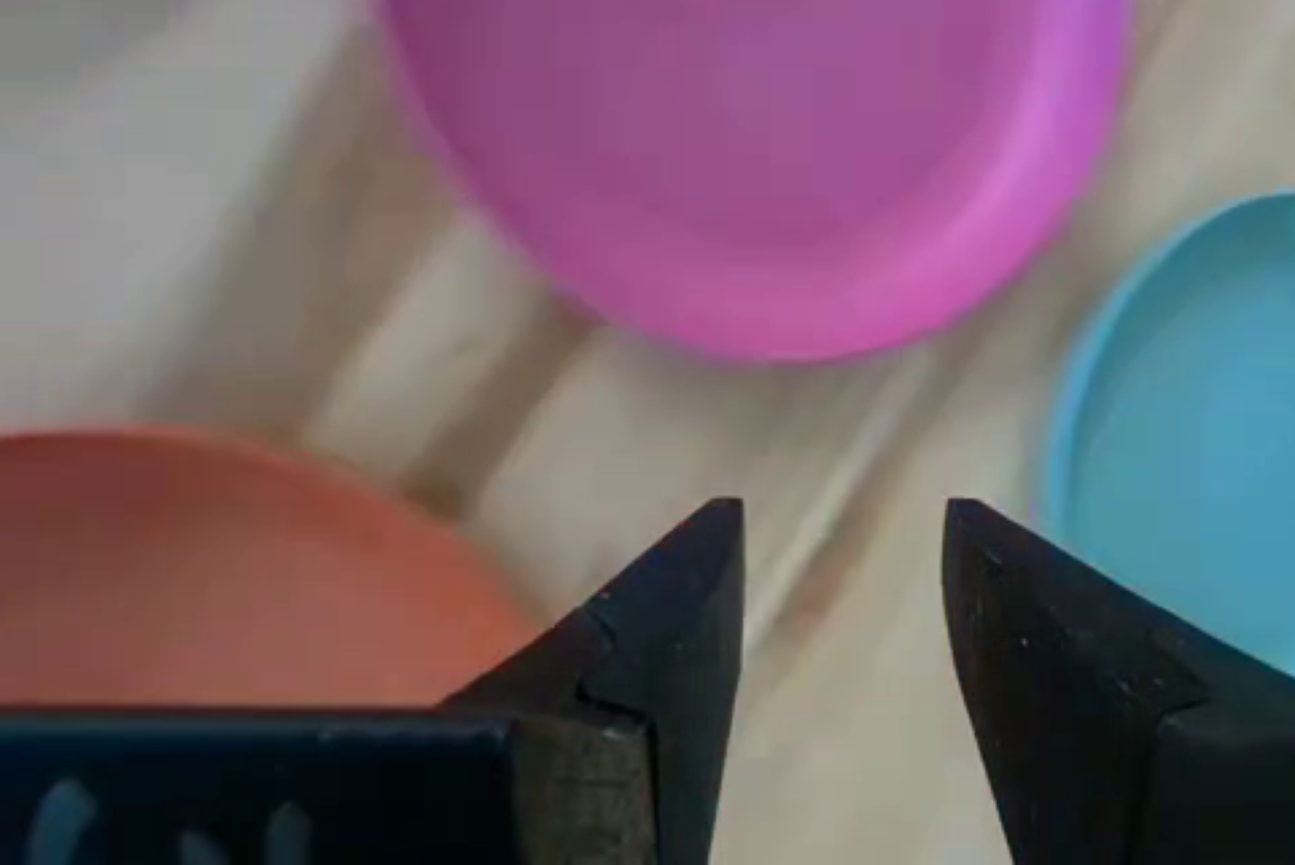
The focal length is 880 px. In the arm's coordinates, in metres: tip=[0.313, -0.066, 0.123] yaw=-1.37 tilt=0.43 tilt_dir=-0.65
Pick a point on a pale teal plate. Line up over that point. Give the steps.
Pale teal plate: pixel (1269, 435)
Spot straight below the gripper: (651, 426)
Gap right in the picture: about 0.220 m
Gap up in the picture: about -0.012 m
Picture right, in the arm's axes = (cos(yaw), sin(yaw)) = (cos(-1.37), sin(-1.37)) = (0.199, -0.980)
Picture up, in the arm's axes = (-sin(yaw), cos(yaw)) = (0.980, 0.199)
Move = gap right * picture right + gap up * picture up = 0.220 * (0.199, -0.980) + (-0.012) * (0.980, 0.199) = (0.032, -0.218) m
Goal = tip + move = (0.313, -0.066) + (0.032, -0.218) = (0.345, -0.284) m
Length of the move = sqrt(0.032^2 + (-0.218)^2) = 0.220 m
Lined up before the move (within 0.02 m)? 0.220 >= 0.02, so no
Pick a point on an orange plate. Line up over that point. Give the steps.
Orange plate: pixel (179, 567)
Spot straight below the gripper: (651, 426)
Gap right in the picture: about -0.112 m
Gap up in the picture: about -0.027 m
Picture right, in the arm's axes = (cos(yaw), sin(yaw)) = (cos(-1.37), sin(-1.37)) = (0.199, -0.980)
Picture up, in the arm's axes = (-sin(yaw), cos(yaw)) = (0.980, 0.199)
Move = gap right * picture right + gap up * picture up = -0.112 * (0.199, -0.980) + (-0.027) * (0.980, 0.199) = (-0.049, 0.104) m
Goal = tip + move = (0.313, -0.066) + (-0.049, 0.104) = (0.264, 0.038) m
Length of the move = sqrt((-0.049)^2 + 0.104^2) = 0.115 m
Lined up before the move (within 0.02 m)? 0.115 >= 0.02, so no
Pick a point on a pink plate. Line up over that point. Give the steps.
Pink plate: pixel (747, 95)
Spot straight below the gripper: (651, 426)
Gap right in the picture: about 0.025 m
Gap up in the picture: about 0.090 m
Picture right, in the arm's axes = (cos(yaw), sin(yaw)) = (cos(-1.37), sin(-1.37)) = (0.199, -0.980)
Picture up, in the arm's axes = (-sin(yaw), cos(yaw)) = (0.980, 0.199)
Move = gap right * picture right + gap up * picture up = 0.025 * (0.199, -0.980) + 0.090 * (0.980, 0.199) = (0.093, -0.007) m
Goal = tip + move = (0.313, -0.066) + (0.093, -0.007) = (0.406, -0.073) m
Length of the move = sqrt(0.093^2 + (-0.007)^2) = 0.093 m
Lined up before the move (within 0.02 m)? 0.093 >= 0.02, so no
